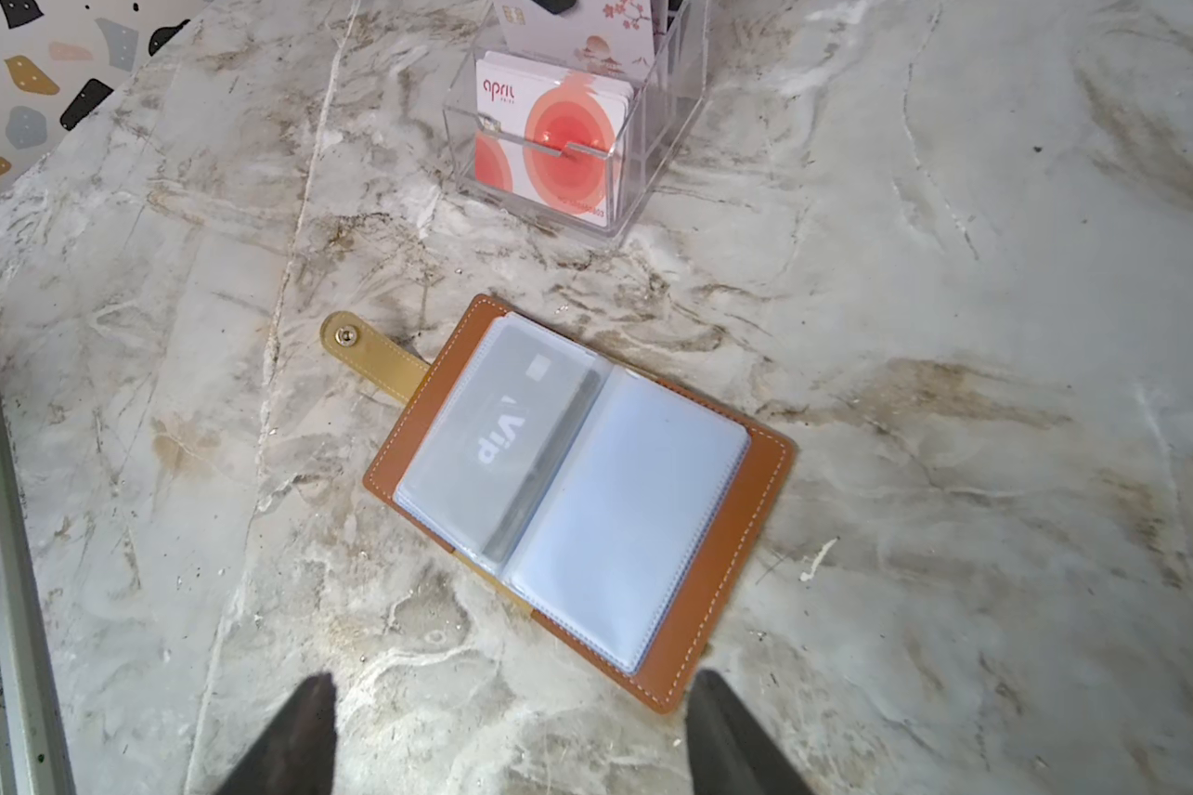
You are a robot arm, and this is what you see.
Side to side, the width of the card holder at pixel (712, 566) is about 3.9 inches.
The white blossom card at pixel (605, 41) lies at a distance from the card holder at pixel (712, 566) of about 8.5 inches.
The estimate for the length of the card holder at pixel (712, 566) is 6.2 inches.
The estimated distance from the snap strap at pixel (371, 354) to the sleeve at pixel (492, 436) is 3.0 inches.
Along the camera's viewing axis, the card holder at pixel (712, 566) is 8.9 inches out.
